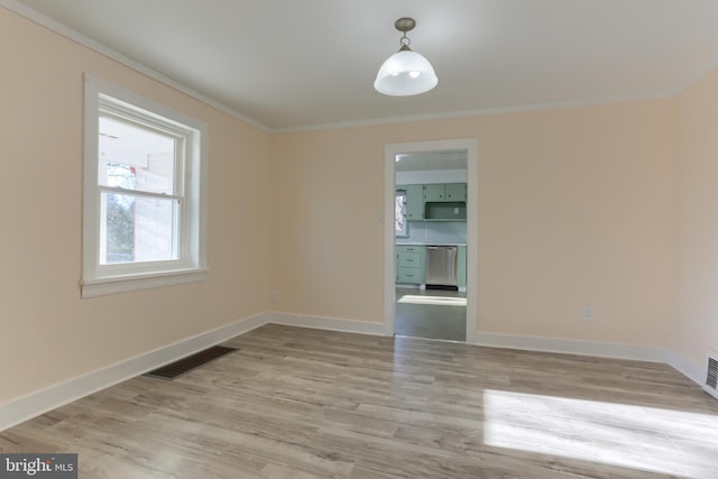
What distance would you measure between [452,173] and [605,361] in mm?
5294

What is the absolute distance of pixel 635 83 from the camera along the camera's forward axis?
2971 mm

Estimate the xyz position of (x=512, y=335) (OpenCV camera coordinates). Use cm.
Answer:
(155, 98, 358)

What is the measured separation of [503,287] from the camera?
361cm

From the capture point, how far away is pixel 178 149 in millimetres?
3293

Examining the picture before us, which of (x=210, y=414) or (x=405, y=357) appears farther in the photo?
(x=405, y=357)

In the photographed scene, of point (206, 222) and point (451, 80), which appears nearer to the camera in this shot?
point (451, 80)

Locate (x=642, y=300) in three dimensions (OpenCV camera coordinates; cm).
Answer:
(260, 56, 324)

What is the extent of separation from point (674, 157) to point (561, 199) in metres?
0.95

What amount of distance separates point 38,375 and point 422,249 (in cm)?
631

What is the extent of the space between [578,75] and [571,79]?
0.07 m

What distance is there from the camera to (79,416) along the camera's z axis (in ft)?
6.96

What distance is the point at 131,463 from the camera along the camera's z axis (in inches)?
67.6

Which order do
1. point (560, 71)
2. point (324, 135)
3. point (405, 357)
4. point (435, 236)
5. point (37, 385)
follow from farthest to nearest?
1. point (435, 236)
2. point (324, 135)
3. point (405, 357)
4. point (560, 71)
5. point (37, 385)

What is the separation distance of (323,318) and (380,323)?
72cm

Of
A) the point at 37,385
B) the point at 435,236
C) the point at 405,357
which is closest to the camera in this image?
the point at 37,385

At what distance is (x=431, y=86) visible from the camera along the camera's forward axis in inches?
81.1

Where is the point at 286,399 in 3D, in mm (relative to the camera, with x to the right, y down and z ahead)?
(-492, 1091, 2398)

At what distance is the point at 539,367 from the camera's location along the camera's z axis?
3043 mm

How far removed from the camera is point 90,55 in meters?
2.42

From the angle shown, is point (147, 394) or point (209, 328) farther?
point (209, 328)

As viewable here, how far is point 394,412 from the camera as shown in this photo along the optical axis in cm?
224

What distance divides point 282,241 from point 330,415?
2620 mm
